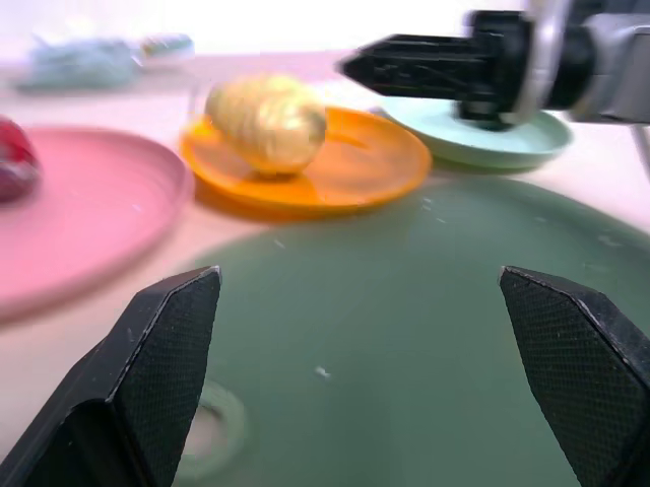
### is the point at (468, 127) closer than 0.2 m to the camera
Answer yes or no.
No.

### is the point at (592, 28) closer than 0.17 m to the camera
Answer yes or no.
No.

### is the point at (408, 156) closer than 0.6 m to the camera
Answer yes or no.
Yes.

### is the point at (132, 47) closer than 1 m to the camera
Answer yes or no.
Yes.

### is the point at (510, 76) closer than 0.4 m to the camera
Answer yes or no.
Yes.

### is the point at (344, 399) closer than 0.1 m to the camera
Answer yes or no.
No.

